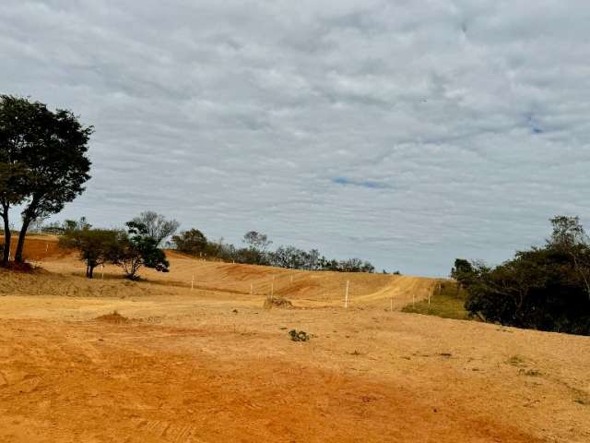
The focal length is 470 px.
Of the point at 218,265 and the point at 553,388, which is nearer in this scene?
the point at 553,388

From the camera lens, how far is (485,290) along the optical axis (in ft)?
78.2

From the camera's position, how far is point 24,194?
28.4m

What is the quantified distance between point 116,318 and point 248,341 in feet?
14.3

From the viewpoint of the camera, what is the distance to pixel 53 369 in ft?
22.6

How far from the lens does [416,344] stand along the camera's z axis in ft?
36.6

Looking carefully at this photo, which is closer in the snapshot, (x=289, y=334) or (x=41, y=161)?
(x=289, y=334)

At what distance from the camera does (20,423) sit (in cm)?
514

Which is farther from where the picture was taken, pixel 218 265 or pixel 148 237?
pixel 218 265

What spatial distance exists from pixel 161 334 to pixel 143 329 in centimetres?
75

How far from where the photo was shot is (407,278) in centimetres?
5472

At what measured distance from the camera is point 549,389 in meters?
8.32

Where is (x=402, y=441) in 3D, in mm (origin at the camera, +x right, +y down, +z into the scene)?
(1284, 2629, 5648)

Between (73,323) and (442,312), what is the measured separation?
85.8 ft

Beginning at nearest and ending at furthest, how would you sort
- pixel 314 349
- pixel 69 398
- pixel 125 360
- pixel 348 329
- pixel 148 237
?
pixel 69 398
pixel 125 360
pixel 314 349
pixel 348 329
pixel 148 237

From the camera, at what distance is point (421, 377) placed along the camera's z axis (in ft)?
27.8

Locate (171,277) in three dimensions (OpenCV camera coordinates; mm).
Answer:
(-14060, 6325, 53562)

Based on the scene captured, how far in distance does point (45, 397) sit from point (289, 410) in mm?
3088

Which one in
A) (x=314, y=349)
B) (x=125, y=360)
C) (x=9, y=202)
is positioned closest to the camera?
(x=125, y=360)

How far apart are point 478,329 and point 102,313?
38.0 feet

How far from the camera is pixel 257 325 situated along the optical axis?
12.8 metres

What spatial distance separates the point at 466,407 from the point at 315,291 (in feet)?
125

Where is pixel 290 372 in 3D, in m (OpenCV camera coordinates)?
(-0.07, 2.56, 8.02)
